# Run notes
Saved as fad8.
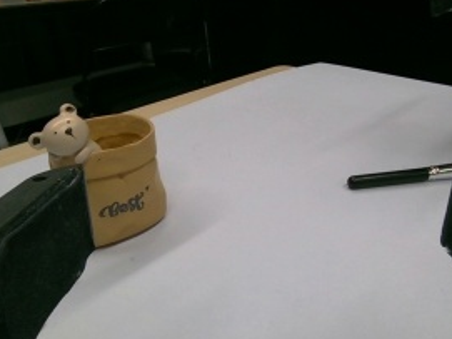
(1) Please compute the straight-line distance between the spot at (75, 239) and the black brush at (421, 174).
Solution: 31.8 cm
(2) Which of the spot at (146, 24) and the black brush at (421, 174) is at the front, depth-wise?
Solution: The black brush at (421, 174)
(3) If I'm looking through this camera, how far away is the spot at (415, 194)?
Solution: 31.3 cm
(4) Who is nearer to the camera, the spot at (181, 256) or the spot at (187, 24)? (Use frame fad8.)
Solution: The spot at (181, 256)
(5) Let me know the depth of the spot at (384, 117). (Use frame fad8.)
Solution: 46.2 cm
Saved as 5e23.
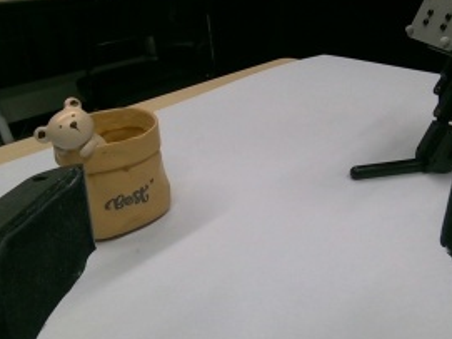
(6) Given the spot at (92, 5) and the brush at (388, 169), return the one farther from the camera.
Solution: The spot at (92, 5)
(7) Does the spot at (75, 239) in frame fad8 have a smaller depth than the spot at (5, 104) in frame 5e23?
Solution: Yes
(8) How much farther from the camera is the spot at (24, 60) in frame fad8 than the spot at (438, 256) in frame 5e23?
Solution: 149.6 cm
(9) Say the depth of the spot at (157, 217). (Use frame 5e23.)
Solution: 29.8 cm
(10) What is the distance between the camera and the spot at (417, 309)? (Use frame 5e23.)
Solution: 20.5 cm
